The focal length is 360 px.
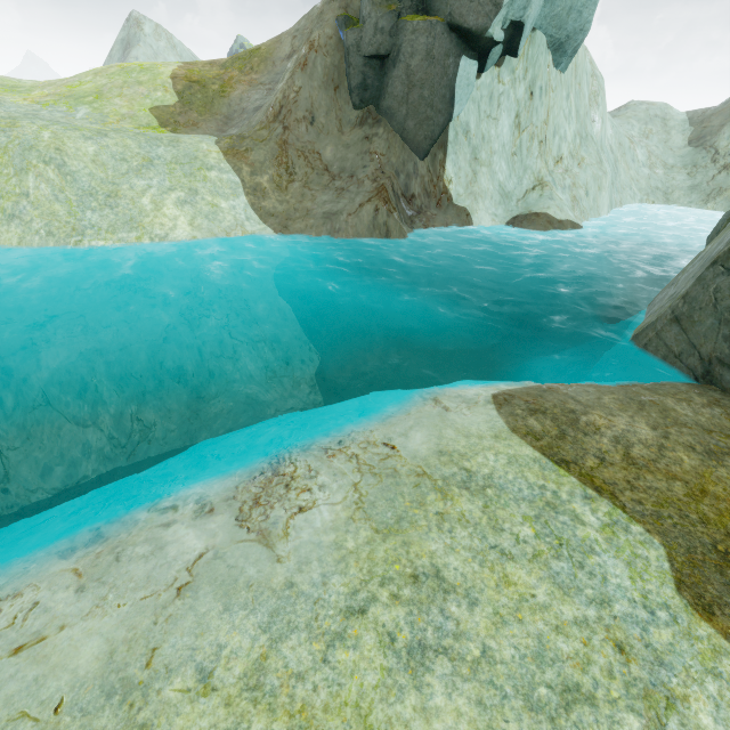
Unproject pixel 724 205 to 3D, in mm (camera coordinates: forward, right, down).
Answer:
(28656, 28253, -12492)

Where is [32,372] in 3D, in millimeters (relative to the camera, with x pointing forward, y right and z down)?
(11953, -10889, 243)

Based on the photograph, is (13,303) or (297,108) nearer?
(13,303)

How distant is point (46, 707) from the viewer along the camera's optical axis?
310cm

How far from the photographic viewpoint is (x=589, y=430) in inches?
250

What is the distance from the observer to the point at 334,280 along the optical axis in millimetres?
16844

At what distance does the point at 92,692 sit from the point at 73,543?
6.64ft

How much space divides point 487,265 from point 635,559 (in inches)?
663

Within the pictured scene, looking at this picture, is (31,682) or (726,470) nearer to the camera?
(31,682)

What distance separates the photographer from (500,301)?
731 inches

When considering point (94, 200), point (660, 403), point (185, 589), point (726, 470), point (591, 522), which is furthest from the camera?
point (94, 200)

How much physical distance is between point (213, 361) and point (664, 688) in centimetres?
1367

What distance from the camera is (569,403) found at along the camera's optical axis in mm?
7008

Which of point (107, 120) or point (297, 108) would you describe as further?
point (107, 120)

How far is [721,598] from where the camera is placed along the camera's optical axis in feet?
13.6

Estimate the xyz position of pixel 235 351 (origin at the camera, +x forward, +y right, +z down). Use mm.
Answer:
(14000, -4966, -503)

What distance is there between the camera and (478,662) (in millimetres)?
3533

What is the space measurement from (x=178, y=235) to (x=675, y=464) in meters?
17.1

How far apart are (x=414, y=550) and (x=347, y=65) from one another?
2154 centimetres

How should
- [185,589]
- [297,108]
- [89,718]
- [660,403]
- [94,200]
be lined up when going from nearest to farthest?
1. [89,718]
2. [185,589]
3. [660,403]
4. [94,200]
5. [297,108]

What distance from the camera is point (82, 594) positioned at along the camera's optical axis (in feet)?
12.8

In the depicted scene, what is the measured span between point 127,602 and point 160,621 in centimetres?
46

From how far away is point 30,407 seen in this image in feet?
39.2
